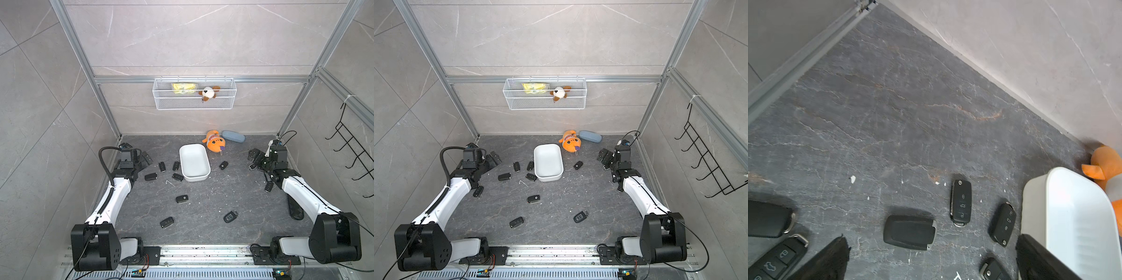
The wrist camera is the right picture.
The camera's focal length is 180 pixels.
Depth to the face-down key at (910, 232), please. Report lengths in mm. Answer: It's roughly 242 mm from the lens.
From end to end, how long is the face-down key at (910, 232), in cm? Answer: I'd say 7.3 cm.
